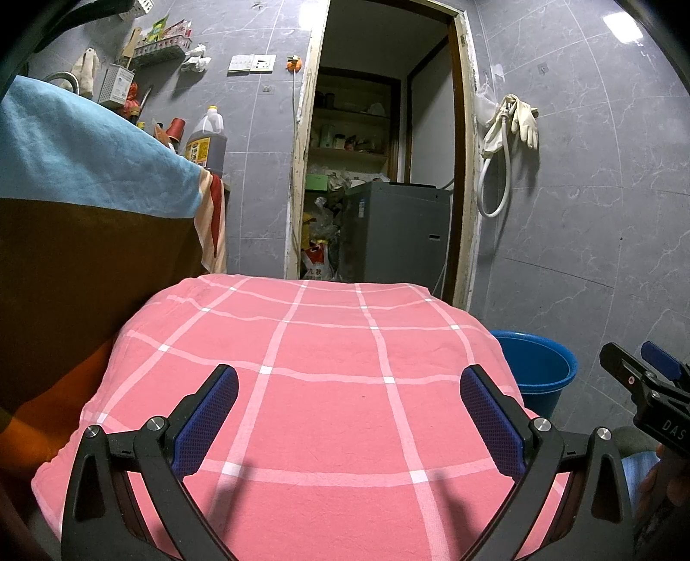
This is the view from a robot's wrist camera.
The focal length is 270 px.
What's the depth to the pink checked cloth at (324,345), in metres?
~0.258 metres
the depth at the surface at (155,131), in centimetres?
~50.8 centimetres
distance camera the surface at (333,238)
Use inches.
~73.3 inches
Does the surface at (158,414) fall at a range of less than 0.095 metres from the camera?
No
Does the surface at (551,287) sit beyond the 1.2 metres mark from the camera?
No
